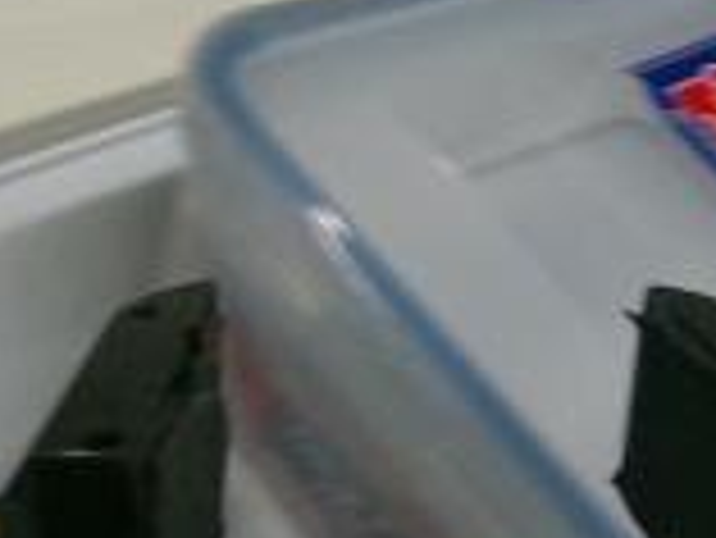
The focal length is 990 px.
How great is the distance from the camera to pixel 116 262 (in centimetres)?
20.2

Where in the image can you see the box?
(645, 216)

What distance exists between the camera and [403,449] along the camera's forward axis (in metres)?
0.140

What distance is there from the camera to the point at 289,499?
17.2cm

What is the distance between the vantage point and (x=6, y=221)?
199 millimetres

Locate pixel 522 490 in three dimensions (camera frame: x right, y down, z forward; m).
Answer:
(0.019, 0.026, 0.115)

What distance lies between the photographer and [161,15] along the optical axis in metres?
0.243

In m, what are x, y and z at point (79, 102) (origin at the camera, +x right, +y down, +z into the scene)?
(-0.061, -0.036, 0.217)

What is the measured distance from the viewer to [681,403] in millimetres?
94

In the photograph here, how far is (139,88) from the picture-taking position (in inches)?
8.95

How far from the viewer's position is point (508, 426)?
12.3cm
